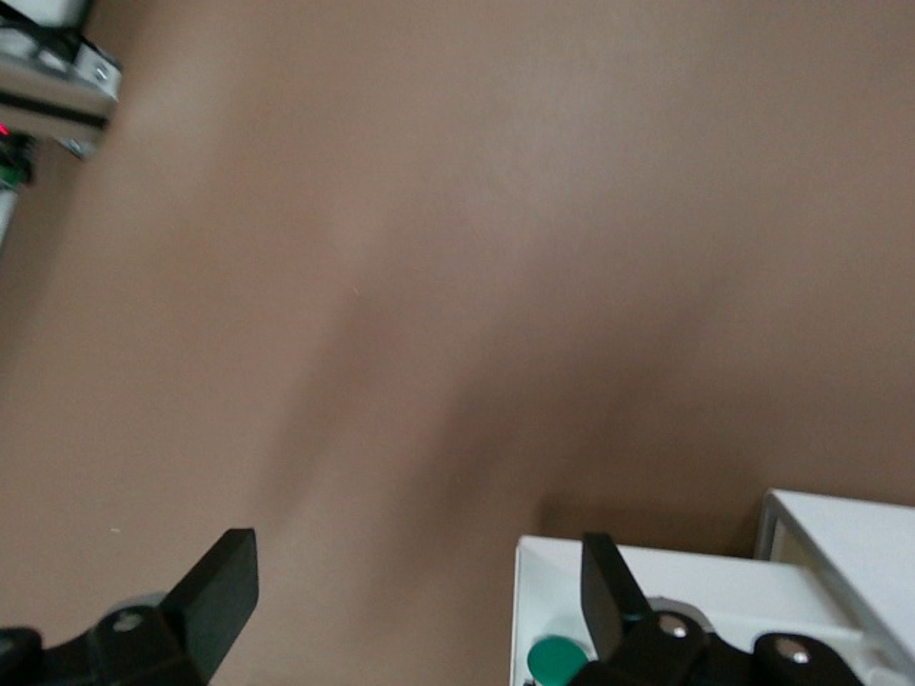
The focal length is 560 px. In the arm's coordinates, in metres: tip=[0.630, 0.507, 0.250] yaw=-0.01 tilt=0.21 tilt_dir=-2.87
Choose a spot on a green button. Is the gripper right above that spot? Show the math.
Green button: at (558, 658)
Going straight down, the gripper lands at: (511, 367)
Offset right in the picture: about 0.040 m
Offset up in the picture: about -0.169 m
Picture right, in the arm's axes = (cos(yaw), sin(yaw)) = (cos(-0.01), sin(-0.01)) = (1.000, -0.010)
Picture up, in the arm's axes = (-sin(yaw), cos(yaw)) = (0.010, 1.000)
Move = offset right * picture right + offset up * picture up = 0.040 * (1.000, -0.010) + (-0.169) * (0.010, 1.000) = (0.038, -0.169) m
Goal = tip + move = (0.630, 0.507) + (0.038, -0.169) = (0.668, 0.338) m
Length of the move = sqrt(0.038^2 + (-0.169)^2) = 0.173 m
Lined up (within 0.02 m)? 0.173 >= 0.02, so no
